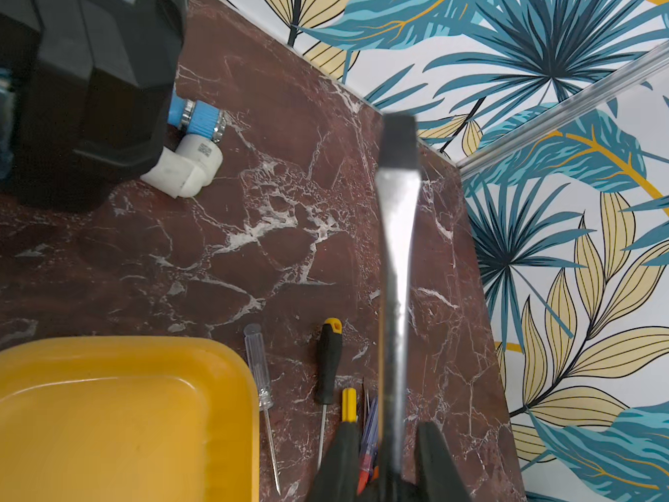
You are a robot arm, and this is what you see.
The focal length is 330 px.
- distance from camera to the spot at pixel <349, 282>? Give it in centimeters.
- approx. 46 centimeters
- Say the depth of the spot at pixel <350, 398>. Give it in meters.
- approx. 0.39 meters
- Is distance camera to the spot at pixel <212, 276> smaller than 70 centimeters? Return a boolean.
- true
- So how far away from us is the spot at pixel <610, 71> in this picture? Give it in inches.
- approx. 24 inches
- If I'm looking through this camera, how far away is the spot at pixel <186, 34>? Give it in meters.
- approx. 0.41 meters
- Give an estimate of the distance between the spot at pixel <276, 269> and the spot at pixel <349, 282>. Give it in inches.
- approx. 4 inches
